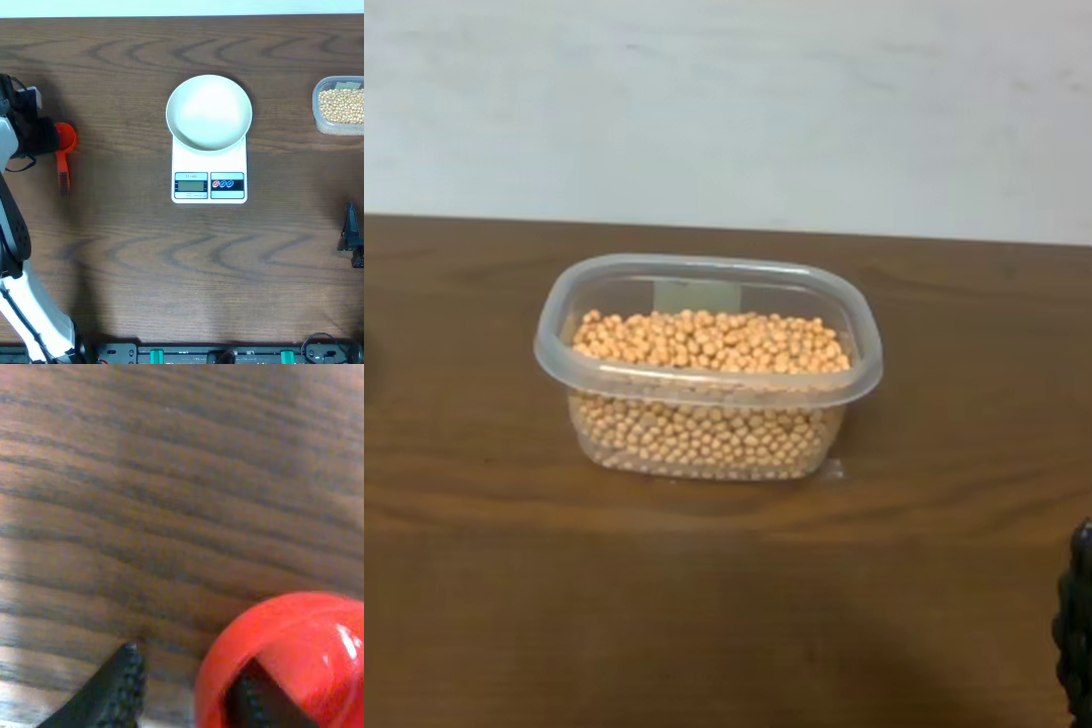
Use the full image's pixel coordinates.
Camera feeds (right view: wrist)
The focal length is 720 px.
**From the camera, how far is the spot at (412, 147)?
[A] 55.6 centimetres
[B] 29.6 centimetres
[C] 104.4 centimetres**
A

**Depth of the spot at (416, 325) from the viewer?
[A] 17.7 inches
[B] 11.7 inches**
A

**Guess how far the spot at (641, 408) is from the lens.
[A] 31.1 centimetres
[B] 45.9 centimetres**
A

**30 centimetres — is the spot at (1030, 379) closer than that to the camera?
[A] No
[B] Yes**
A

